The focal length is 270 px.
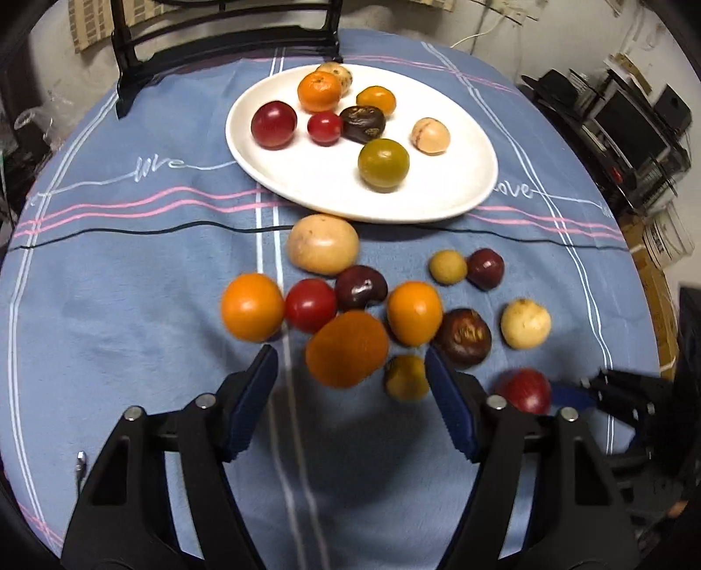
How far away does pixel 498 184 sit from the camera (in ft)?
0.813

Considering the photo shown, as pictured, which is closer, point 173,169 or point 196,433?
point 196,433

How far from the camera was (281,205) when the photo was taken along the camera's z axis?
191mm

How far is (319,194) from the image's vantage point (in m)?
0.195

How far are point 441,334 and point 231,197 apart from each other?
0.181 m

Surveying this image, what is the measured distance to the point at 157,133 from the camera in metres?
0.211

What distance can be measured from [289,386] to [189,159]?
0.214 metres

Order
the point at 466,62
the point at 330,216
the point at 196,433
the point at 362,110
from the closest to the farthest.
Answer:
the point at 196,433, the point at 330,216, the point at 362,110, the point at 466,62

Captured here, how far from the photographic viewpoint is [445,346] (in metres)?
0.153

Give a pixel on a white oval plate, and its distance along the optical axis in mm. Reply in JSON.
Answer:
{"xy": [306, 184], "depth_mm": 198}

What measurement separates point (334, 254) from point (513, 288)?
0.151 m

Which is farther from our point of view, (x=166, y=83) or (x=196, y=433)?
(x=166, y=83)

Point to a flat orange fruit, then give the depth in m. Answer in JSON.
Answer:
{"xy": [346, 348], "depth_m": 0.124}

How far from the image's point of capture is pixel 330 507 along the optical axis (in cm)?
11.4

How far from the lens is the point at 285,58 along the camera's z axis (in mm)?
321

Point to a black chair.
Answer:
(218, 39)

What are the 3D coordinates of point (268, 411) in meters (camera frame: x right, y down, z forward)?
(-0.047, 0.076, 0.136)

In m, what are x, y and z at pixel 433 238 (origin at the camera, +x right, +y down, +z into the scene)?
(0.065, -0.031, 0.203)

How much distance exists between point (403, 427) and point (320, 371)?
0.066m

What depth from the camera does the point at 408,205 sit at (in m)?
0.203
